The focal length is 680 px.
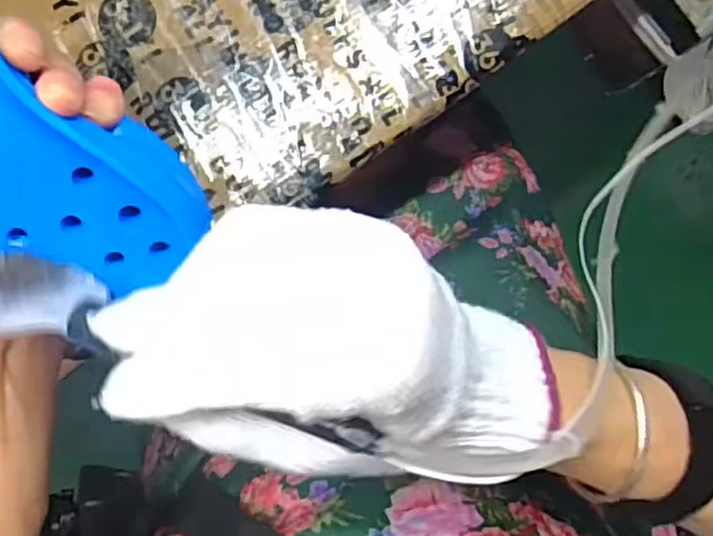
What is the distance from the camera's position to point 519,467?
0.725ft

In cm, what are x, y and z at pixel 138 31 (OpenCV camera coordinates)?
(-13.0, -14.2, 39.7)

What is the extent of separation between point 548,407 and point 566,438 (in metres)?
0.031

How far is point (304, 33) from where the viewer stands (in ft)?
1.320

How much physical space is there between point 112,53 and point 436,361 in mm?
299

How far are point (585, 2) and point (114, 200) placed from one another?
12.34 inches

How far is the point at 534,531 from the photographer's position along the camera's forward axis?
33.5 centimetres

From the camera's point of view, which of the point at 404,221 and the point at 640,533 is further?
the point at 404,221

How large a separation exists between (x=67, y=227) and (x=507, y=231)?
0.348m

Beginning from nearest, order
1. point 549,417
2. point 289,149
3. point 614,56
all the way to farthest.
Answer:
1. point 549,417
2. point 289,149
3. point 614,56

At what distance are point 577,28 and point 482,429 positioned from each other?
49.8cm

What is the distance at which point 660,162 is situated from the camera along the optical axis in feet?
4.026

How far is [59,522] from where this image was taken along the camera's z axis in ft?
1.087

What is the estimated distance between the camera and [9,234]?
0.254 m

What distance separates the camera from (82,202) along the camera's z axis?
0.251 metres

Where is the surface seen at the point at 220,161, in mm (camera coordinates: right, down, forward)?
(-81, -65, 403)

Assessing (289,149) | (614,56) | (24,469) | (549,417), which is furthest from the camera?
(614,56)

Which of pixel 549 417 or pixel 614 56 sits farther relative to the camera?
pixel 614 56

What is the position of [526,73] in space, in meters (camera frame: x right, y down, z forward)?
(0.168, -0.193, 0.670)

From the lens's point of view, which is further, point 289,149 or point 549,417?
point 289,149

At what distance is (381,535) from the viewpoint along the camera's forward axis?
32.4cm

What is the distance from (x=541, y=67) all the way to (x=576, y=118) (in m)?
0.060

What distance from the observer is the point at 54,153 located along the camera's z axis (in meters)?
0.242
